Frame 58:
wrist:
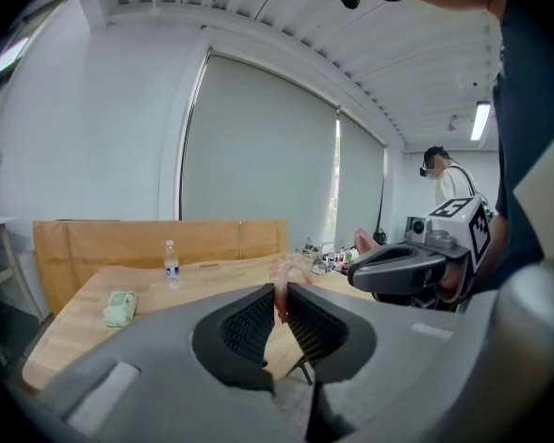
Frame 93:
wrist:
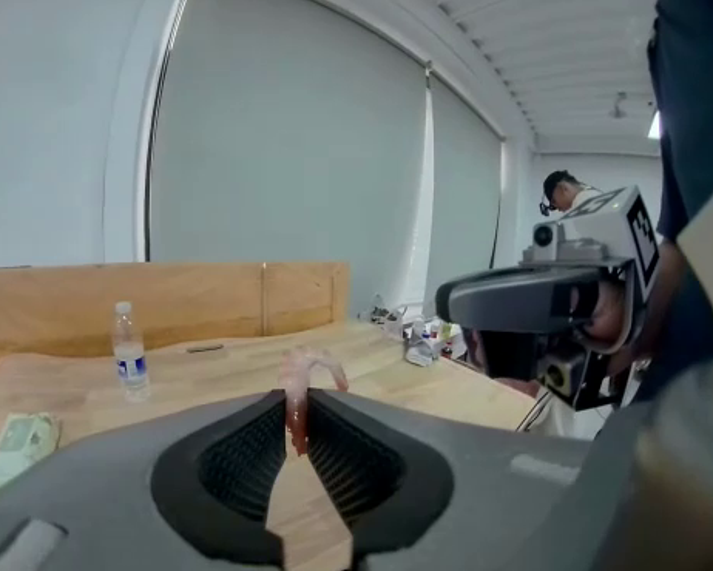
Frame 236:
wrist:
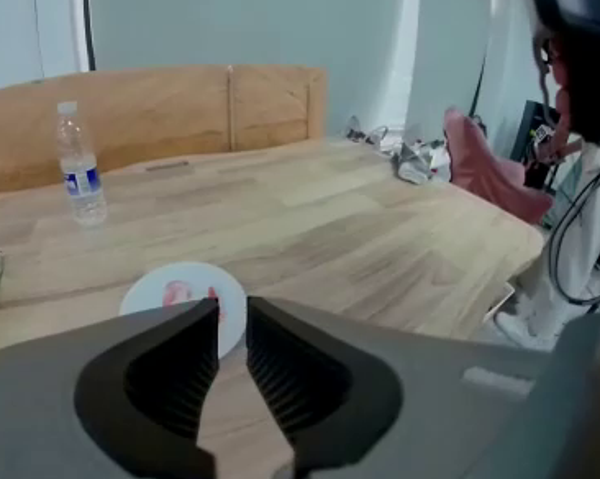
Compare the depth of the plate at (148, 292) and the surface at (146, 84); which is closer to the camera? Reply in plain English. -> Closer: the plate at (148, 292)
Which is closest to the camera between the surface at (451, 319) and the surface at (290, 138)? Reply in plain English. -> Should be the surface at (451, 319).
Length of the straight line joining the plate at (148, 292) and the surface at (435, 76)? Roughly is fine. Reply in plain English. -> Somewhere around 2414 mm.
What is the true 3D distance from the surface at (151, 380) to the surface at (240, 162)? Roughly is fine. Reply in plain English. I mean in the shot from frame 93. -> Looks like 923 mm.
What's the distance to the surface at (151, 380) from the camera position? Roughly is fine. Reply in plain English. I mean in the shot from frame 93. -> It's roughly 421 mm from the lens.
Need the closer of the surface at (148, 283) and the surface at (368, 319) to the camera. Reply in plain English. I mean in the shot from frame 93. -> That would be the surface at (148, 283).
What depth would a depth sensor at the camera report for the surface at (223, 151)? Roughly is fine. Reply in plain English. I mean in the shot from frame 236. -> Around 758 mm.
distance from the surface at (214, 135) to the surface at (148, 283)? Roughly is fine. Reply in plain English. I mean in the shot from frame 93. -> 693 mm or so.
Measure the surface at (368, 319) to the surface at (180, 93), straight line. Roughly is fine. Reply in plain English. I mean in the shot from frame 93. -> About 1599 mm, straight-line.
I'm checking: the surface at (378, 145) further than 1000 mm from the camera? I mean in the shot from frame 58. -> Yes.
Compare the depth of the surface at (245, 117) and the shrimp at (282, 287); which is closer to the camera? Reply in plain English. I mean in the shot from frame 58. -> The shrimp at (282, 287) is closer.
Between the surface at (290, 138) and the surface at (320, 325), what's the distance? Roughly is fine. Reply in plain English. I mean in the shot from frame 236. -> Roughly 914 mm in a straight line.
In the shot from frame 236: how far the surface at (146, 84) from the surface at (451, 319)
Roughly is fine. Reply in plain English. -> 830 mm or so.
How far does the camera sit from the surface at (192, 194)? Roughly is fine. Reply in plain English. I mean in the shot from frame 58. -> 1035 mm from the camera.
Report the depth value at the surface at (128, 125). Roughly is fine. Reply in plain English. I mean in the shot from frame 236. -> Approximately 520 mm.
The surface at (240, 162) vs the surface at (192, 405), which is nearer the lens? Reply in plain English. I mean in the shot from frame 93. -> The closer one is the surface at (192, 405).
